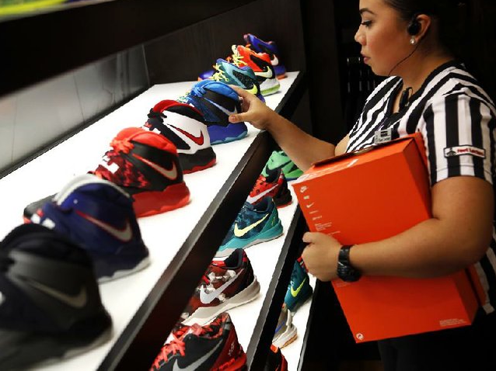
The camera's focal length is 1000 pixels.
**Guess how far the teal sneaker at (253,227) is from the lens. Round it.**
230 cm

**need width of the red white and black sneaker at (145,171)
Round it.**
11 cm

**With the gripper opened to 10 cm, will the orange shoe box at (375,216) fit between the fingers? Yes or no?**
No

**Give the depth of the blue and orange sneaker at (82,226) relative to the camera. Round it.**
138 cm

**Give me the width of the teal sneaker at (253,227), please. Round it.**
9 cm

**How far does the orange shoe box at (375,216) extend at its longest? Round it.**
36 cm

